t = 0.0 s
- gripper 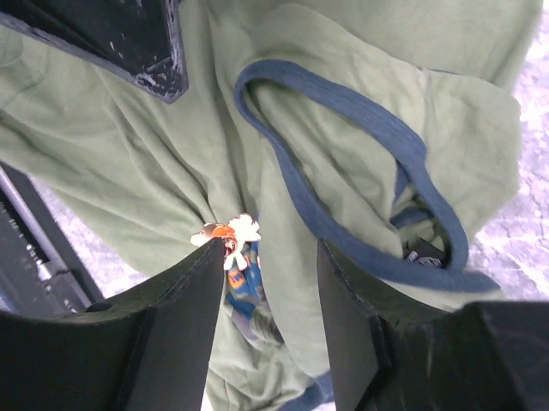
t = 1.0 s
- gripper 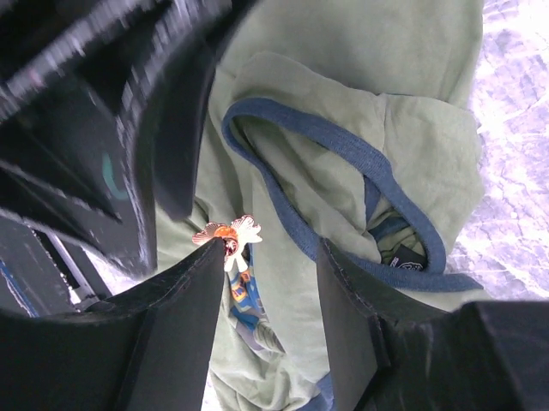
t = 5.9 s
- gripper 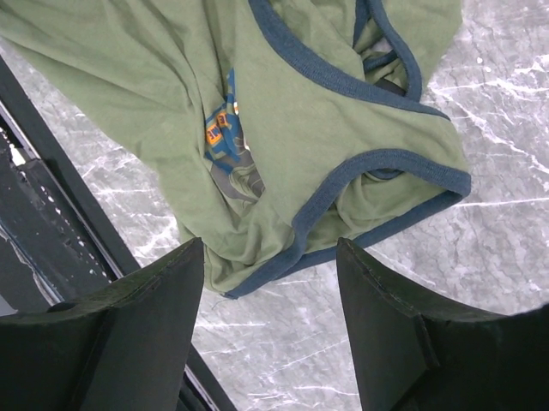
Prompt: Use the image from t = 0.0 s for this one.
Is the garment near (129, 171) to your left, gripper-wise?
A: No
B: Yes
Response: B

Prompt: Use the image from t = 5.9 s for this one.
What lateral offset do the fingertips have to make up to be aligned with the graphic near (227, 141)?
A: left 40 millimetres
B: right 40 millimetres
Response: A

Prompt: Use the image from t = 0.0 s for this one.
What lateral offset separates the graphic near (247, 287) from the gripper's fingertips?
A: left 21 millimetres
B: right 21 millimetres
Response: A

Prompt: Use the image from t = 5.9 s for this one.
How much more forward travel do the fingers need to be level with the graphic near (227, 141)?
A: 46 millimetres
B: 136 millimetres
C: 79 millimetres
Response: B

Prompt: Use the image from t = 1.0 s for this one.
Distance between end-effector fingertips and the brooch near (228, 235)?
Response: 18 millimetres

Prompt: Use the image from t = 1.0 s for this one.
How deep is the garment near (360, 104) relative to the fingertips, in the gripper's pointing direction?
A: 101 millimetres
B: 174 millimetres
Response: A

